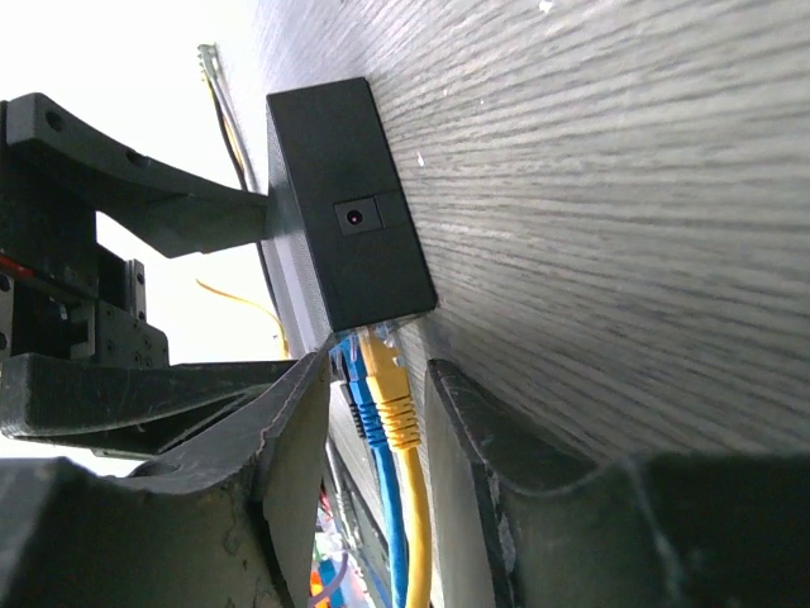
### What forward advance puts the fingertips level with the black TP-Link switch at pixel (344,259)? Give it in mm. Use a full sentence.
The gripper's remaining advance to be level with the black TP-Link switch at pixel (344,259) is 16 mm.

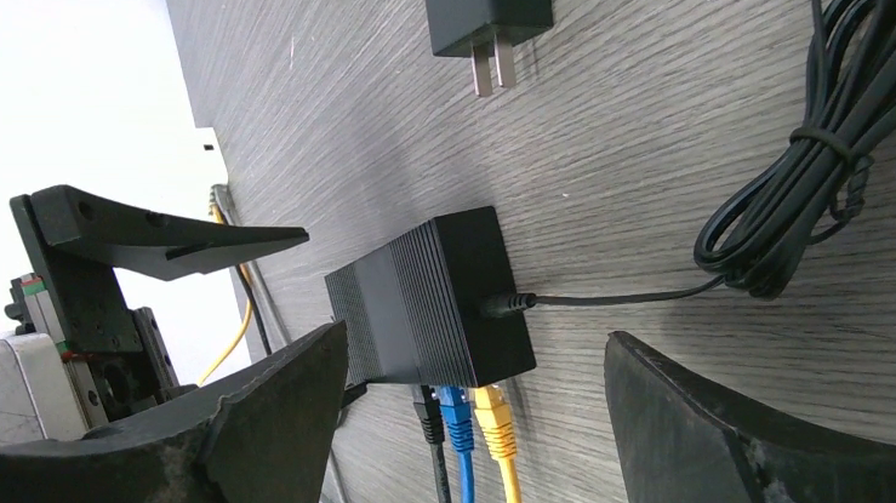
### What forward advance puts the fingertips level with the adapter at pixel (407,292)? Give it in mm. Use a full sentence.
The gripper's remaining advance to be level with the adapter at pixel (407,292) is 57 mm.

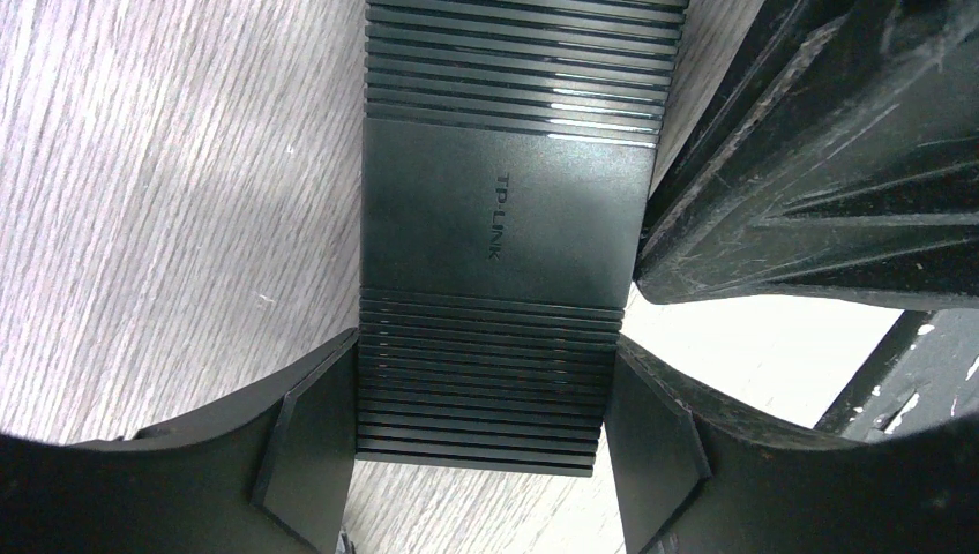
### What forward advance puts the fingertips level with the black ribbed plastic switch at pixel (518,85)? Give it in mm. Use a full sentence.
The gripper's remaining advance to be level with the black ribbed plastic switch at pixel (518,85) is 18 mm.

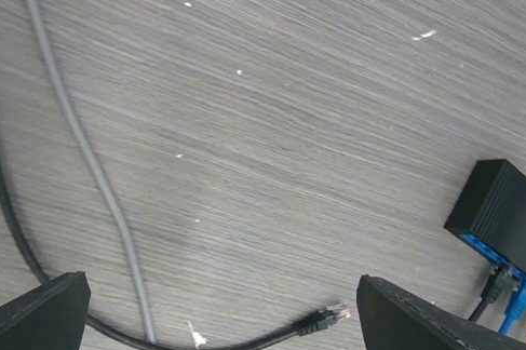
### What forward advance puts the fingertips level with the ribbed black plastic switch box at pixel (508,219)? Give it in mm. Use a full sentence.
The gripper's remaining advance to be level with the ribbed black plastic switch box at pixel (508,219) is 156 mm.

